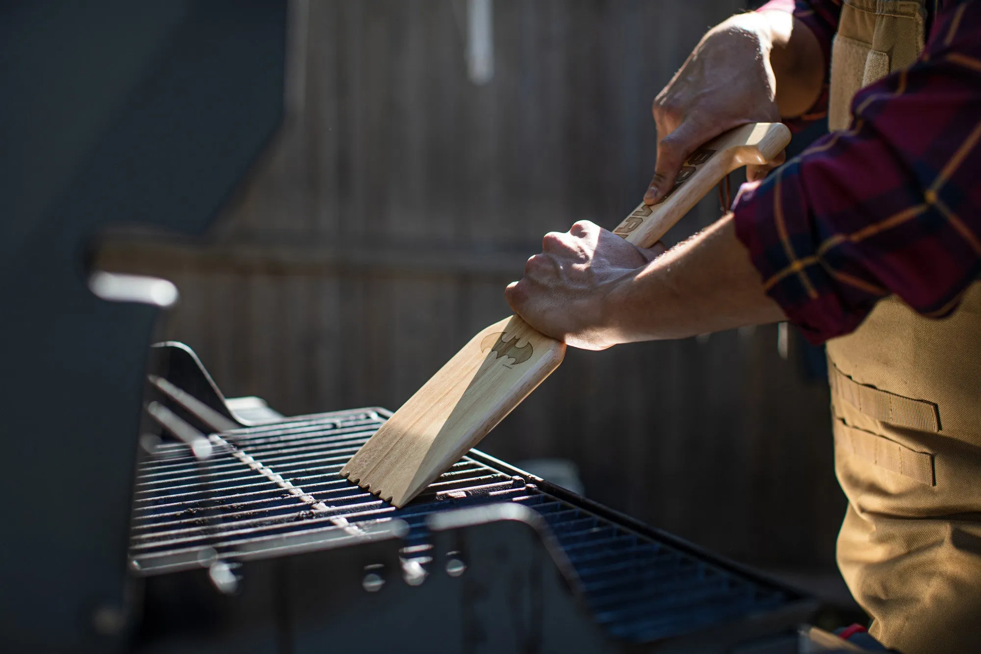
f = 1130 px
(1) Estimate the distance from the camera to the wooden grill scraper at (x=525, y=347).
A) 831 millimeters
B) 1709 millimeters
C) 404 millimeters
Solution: A)
